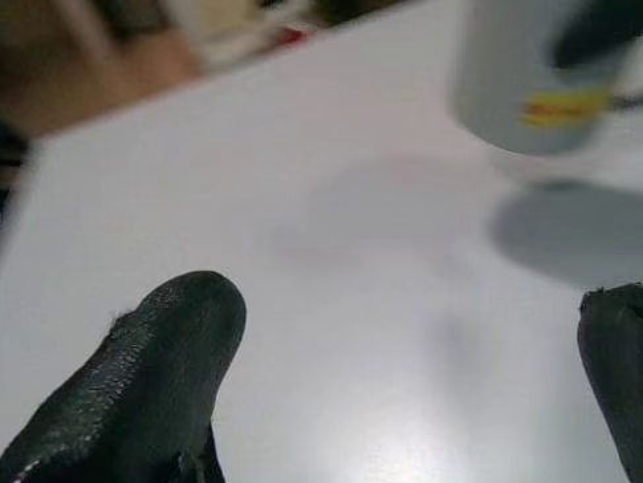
- Give the pixel coordinates of a mug. Write "None" for anything that's not in the picture.
- (x=532, y=61)
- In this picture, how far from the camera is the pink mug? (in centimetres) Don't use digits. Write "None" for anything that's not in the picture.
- None
